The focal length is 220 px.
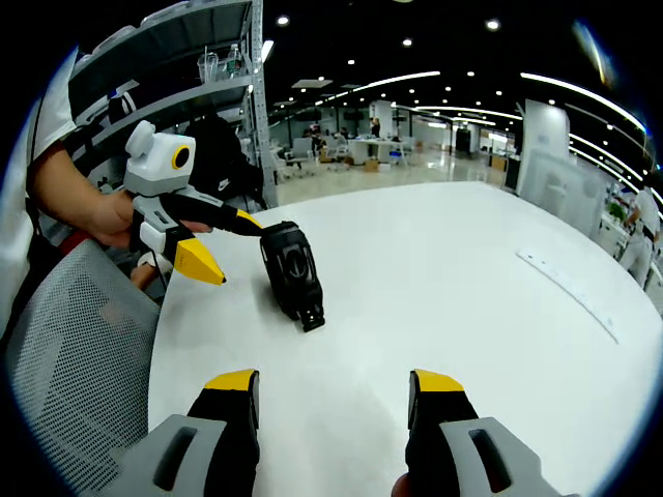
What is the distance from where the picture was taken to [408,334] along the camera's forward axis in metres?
0.20

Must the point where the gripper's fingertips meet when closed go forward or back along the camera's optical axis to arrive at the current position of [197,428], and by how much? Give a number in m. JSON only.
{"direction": "back", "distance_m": 0.077}

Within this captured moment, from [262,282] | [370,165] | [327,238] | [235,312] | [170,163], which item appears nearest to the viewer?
[170,163]

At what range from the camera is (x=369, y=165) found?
4.24 metres

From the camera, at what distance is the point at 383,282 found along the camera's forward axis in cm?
27.4

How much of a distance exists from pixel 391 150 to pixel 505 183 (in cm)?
270.4

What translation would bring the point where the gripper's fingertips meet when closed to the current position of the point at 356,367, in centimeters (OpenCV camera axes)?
(1.6, 3.0, 5.2)

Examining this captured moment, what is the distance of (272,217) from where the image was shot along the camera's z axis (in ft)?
1.64

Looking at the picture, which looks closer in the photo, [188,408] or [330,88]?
[188,408]

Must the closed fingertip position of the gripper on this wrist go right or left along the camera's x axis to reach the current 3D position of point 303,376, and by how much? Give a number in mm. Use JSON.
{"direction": "left", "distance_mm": 31}

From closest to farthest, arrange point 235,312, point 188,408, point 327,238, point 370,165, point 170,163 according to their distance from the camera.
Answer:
1. point 188,408
2. point 170,163
3. point 235,312
4. point 327,238
5. point 370,165

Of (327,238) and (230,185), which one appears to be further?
(230,185)

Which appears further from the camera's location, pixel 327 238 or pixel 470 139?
pixel 470 139

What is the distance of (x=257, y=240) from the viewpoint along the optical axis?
40.4cm

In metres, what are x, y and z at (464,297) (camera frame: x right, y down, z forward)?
(0.158, 0.042, 0.232)

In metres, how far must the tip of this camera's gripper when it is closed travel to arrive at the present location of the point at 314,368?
0.07

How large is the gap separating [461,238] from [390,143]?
4738 millimetres

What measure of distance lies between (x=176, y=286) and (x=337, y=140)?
540.1cm

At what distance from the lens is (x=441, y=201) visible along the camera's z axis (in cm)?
52.6

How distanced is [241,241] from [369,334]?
0.31 metres

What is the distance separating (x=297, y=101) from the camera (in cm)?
464.9

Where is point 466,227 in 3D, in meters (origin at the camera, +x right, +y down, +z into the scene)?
(0.275, -0.075, 0.393)

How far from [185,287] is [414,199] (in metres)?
0.55

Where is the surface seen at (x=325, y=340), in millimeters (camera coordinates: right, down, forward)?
(-8, 76, 207)

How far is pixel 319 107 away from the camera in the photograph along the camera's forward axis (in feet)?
15.78

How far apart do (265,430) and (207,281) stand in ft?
0.42

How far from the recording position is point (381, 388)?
6.19 inches
